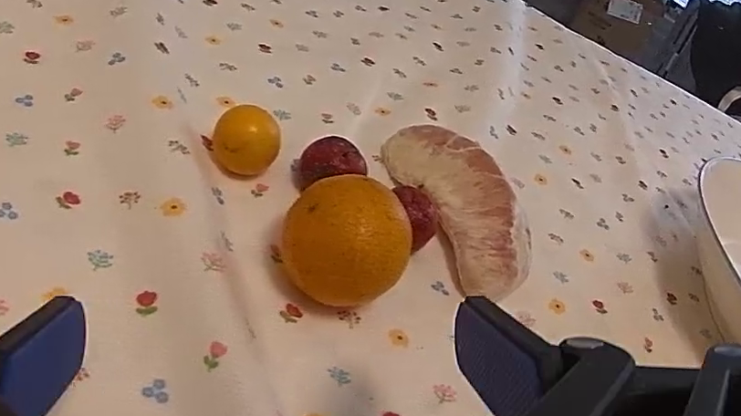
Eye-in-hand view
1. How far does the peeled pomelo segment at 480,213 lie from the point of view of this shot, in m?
From the viewpoint of this photo, the peeled pomelo segment at 480,213 is 0.255 m away.
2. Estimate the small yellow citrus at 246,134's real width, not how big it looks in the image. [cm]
The real-world width of the small yellow citrus at 246,134 is close to 2.5 cm.
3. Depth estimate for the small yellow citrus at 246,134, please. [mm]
From the lens, the small yellow citrus at 246,134 is about 243 mm away.
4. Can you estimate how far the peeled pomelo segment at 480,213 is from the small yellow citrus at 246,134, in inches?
Going straight from the small yellow citrus at 246,134 to the peeled pomelo segment at 480,213 covers 3.8 in.
